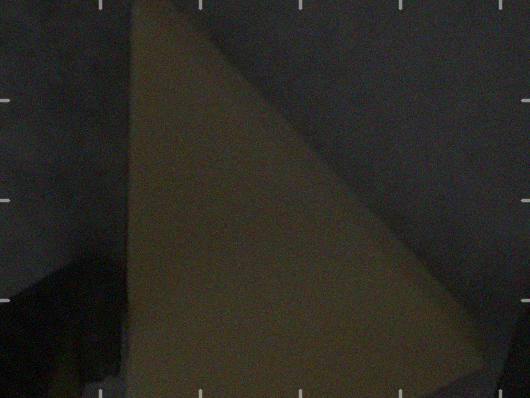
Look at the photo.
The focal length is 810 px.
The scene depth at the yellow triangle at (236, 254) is eleven centimetres.
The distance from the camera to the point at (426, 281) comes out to twelve centimetres.
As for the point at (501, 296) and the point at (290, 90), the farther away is the point at (501, 296).
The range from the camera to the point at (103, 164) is eleven centimetres.
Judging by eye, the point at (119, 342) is twelve centimetres from the camera.
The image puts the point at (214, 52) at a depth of ten centimetres.
